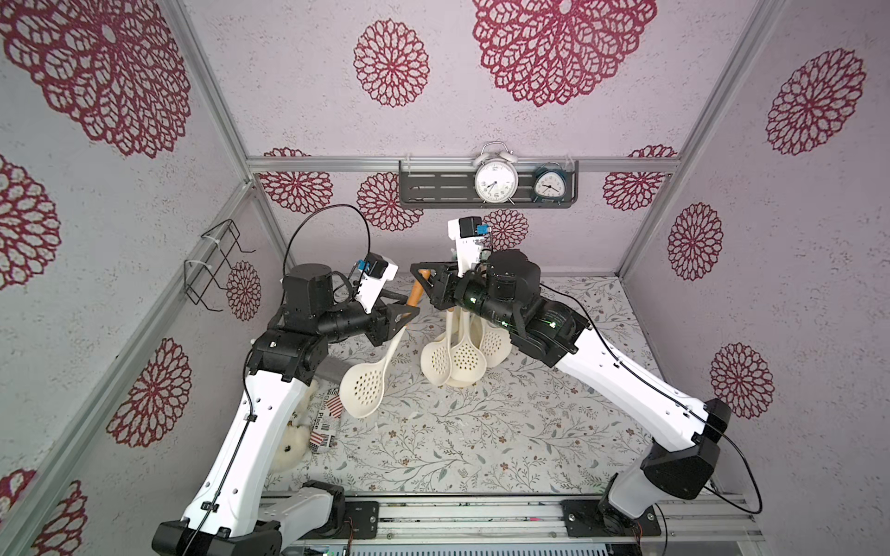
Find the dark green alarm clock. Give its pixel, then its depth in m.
(550, 185), 0.915 m
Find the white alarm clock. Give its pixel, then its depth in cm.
(497, 178), 88.7 cm
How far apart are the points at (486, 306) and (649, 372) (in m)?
0.232
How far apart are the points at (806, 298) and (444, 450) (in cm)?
80.1
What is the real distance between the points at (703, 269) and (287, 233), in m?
1.232
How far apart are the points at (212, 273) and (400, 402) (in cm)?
55.1
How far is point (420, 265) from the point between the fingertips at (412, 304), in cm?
9.7
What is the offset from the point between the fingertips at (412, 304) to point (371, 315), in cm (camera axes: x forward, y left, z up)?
-8.6, 5.9, -1.9
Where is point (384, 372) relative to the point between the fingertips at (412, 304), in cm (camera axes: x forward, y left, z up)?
4.6, 6.2, -13.7
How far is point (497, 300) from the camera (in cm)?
47.9
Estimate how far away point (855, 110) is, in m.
0.570
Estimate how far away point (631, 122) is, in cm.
88.1
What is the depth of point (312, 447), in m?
0.831
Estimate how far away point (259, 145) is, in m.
0.909
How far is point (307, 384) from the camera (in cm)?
47.9
